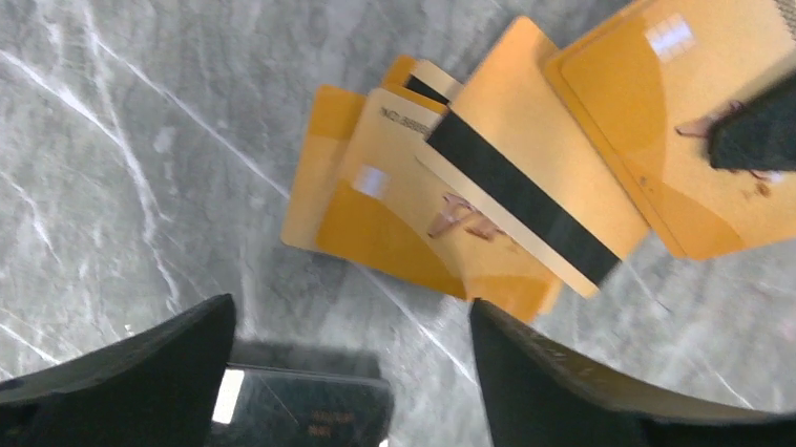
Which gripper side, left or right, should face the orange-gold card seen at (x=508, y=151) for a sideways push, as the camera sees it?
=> right
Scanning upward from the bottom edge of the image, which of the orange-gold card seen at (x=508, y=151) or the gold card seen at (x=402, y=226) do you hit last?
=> the orange-gold card
